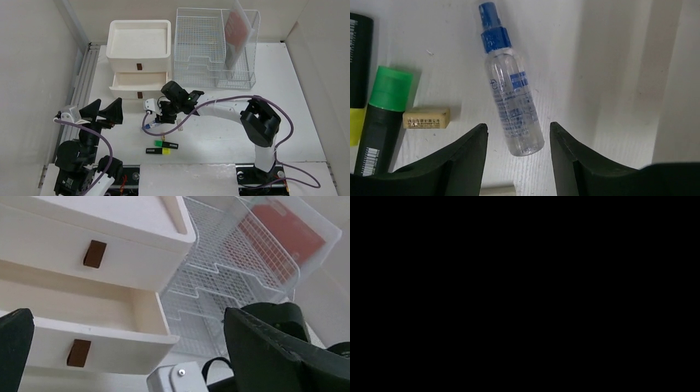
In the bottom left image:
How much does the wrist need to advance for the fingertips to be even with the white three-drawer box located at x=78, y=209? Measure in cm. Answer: 21.1 centimetres.
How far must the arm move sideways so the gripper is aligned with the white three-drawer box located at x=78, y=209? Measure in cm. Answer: Left 6.1 centimetres.
